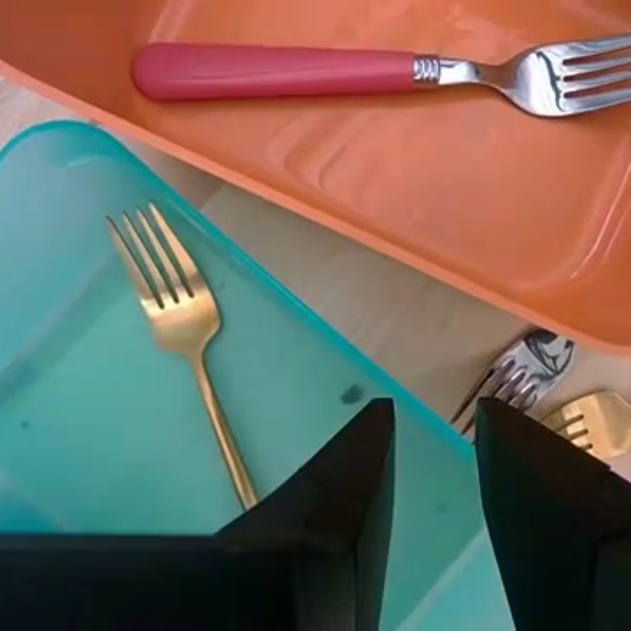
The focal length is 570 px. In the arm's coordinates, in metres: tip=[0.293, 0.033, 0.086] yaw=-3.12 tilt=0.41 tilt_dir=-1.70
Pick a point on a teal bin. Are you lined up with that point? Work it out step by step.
Teal bin: at (7, 333)
Going straight down, the gripper lands at: (391, 389)
Offset right in the image ≈ -0.138 m
Offset up in the image ≈ 0.020 m
Image right, in the arm's axes = (cos(yaw), sin(yaw)) = (cos(-3.12), sin(-3.12)) = (-1.000, -0.022)
Image up, in the arm's axes = (-sin(yaw), cos(yaw)) = (0.022, -1.000)
Move = offset right · image right + offset up · image up = -0.138 · (-1.000, -0.022) + 0.020 · (0.022, -1.000) = (0.138, -0.017) m
New position = tip + move = (0.293, 0.033) + (0.138, -0.017) = (0.431, 0.016) m
Distance to move = √(0.138² + (-0.017)²) = 0.139 m
Lined up (within 0.02 m)? 0.139 ≥ 0.02, so no
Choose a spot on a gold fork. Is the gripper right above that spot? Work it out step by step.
Gold fork: at (188, 342)
Going straight down, the gripper lands at: (391, 389)
Offset right in the image ≈ -0.073 m
Offset up in the image ≈ 0.017 m
Image right, in the arm's axes = (cos(yaw), sin(yaw)) = (cos(-3.12), sin(-3.12)) = (-1.000, -0.022)
Image up, in the arm's axes = (-sin(yaw), cos(yaw)) = (0.022, -1.000)
Move = offset right · image right + offset up · image up = -0.073 · (-1.000, -0.022) + 0.017 · (0.022, -1.000) = (0.073, -0.015) m
New position = tip + move = (0.293, 0.033) + (0.073, -0.015) = (0.366, 0.018) m
Distance to move = √(0.073² + (-0.015)²) = 0.075 m
Lined up (within 0.02 m)? 0.075 ≥ 0.02, so no
